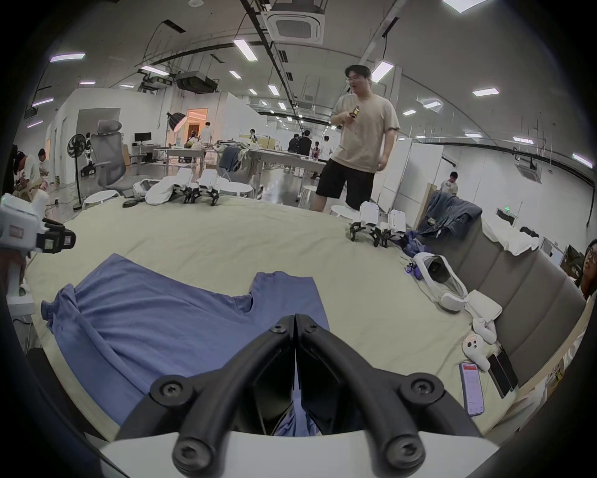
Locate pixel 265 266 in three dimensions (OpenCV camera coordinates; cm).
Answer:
(-9.4, 7.7, 49.6)

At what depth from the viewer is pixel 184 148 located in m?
2.027

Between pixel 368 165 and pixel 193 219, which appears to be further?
pixel 368 165

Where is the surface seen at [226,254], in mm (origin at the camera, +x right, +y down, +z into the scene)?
(-216, 46, 501)

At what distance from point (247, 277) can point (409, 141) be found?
4.050m

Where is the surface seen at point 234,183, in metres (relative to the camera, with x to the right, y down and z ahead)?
(-0.577, -0.502, 1.471)

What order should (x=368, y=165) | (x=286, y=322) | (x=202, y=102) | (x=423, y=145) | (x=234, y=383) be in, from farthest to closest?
(x=202, y=102)
(x=423, y=145)
(x=368, y=165)
(x=286, y=322)
(x=234, y=383)

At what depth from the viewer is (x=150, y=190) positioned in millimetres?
725

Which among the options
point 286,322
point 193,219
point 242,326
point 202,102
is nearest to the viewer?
point 286,322

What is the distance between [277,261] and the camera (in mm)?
530

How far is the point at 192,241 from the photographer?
0.521 m

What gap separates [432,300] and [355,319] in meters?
0.338

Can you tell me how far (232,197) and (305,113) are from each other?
24.997 ft

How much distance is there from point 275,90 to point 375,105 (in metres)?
6.919

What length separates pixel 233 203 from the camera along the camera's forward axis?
91.0 centimetres

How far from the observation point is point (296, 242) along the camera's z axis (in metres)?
0.662

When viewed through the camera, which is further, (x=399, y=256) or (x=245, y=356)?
(x=399, y=256)

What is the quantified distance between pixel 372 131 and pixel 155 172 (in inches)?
224.61

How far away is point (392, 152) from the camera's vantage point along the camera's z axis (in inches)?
146.20

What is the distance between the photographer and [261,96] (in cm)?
598.2

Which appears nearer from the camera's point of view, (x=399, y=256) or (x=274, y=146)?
(x=399, y=256)

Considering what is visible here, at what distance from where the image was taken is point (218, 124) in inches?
215.37

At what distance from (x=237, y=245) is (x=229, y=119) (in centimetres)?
726.5
